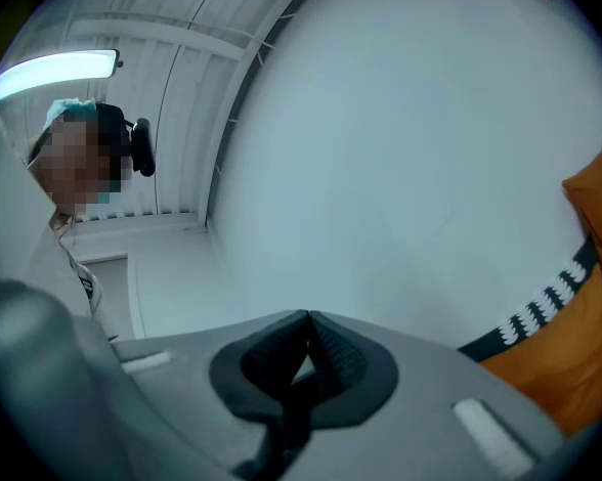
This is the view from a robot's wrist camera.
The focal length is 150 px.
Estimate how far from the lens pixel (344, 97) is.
524 mm
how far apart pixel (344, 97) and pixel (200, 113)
1547 mm
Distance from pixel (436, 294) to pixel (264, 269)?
1016 mm
